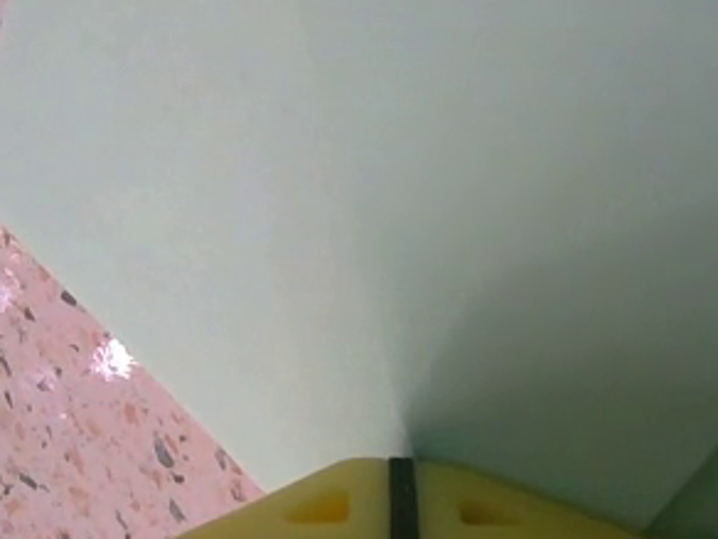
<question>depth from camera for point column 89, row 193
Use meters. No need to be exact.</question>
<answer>0.12 m</answer>
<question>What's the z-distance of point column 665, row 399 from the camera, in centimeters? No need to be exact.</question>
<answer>8 cm</answer>
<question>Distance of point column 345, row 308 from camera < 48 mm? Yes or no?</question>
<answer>no</answer>
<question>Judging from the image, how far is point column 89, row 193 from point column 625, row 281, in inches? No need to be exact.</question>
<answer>3 in</answer>
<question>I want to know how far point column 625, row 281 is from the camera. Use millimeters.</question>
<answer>76 mm</answer>
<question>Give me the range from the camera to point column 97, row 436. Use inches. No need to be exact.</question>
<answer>5 in</answer>
